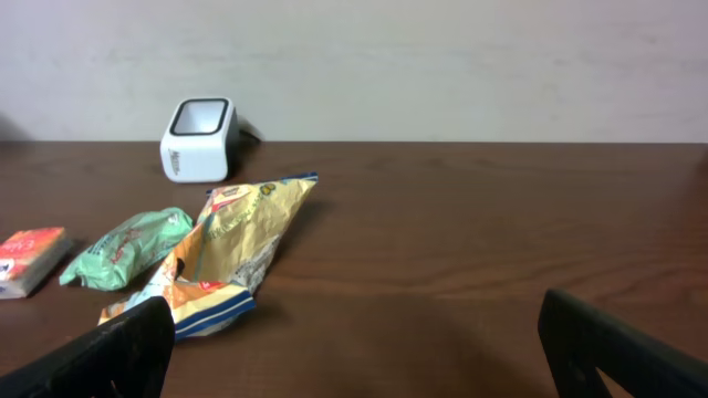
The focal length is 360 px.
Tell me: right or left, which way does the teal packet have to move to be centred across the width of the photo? right
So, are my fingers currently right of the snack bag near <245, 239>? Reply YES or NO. YES
